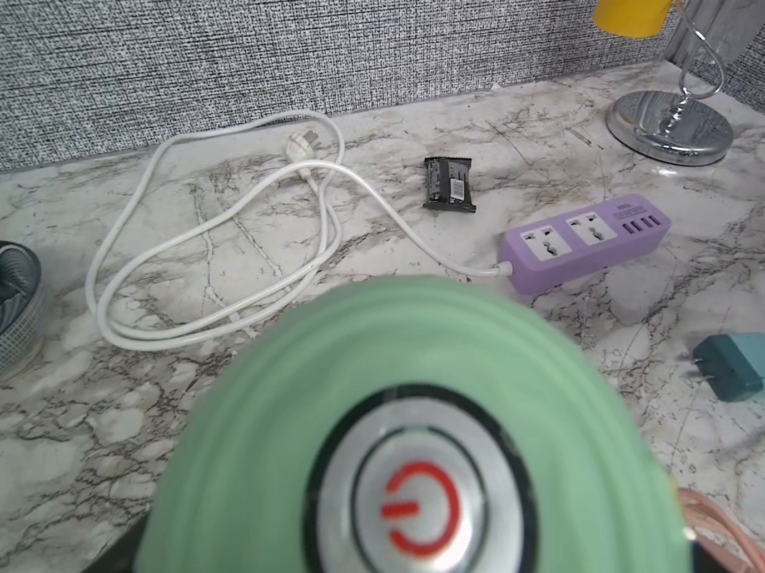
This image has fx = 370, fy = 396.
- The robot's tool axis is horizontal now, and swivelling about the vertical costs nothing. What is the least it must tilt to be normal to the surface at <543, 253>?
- about 88°
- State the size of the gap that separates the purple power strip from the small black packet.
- about 56 mm
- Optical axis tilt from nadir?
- about 37°
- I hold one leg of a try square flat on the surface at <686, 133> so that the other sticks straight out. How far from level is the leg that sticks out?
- about 87°
